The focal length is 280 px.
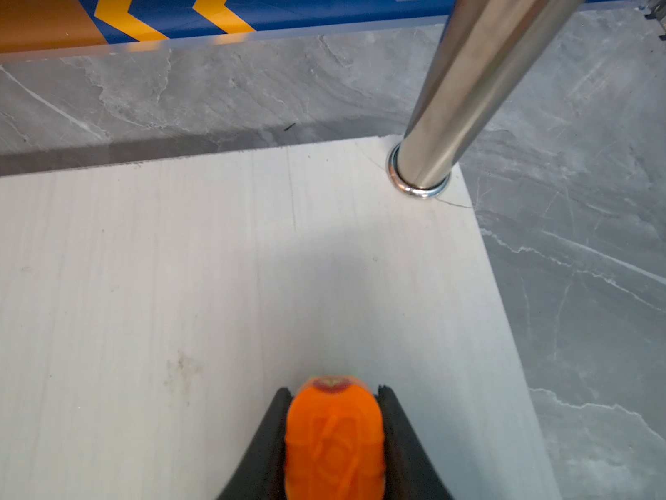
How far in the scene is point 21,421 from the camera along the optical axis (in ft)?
0.331

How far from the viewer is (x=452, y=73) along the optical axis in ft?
0.277

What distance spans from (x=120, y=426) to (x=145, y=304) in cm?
4.0

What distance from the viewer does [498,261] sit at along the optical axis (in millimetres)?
192

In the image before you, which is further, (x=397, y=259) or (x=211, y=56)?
(x=211, y=56)

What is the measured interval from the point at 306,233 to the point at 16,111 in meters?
0.265

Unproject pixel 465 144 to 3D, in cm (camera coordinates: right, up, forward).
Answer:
(5.0, 3.7, 10.4)

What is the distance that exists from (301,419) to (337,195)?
86mm

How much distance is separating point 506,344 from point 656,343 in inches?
6.13

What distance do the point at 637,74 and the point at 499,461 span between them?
0.341 m

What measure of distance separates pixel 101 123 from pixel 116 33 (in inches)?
4.26

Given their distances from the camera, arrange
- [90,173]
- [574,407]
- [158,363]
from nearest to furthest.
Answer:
[158,363] → [90,173] → [574,407]

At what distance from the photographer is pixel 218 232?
0.401ft

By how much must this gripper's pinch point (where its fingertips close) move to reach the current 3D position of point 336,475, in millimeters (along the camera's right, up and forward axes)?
(1, -2, -27)

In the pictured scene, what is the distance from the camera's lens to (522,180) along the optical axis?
0.694 feet

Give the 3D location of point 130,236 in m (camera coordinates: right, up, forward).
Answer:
(-0.086, 0.006, 0.120)

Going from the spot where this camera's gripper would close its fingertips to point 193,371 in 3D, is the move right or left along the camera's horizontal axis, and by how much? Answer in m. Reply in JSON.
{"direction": "left", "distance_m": 0.052}

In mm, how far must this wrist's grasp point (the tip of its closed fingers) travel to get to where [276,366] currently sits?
25

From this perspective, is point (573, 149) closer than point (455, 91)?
No

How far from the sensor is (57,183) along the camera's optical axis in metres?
0.126

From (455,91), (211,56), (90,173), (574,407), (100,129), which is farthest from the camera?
(211,56)

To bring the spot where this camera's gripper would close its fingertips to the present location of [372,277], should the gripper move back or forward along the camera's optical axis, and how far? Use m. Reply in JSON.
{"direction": "forward", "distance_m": 0.024}

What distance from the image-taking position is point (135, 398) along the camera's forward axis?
4.09 inches

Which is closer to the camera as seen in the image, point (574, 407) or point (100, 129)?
point (574, 407)

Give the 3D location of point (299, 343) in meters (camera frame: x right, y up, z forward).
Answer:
(-0.013, -0.034, 0.111)

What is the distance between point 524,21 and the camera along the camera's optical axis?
6.6 cm

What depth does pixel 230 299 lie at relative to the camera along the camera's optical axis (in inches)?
4.52
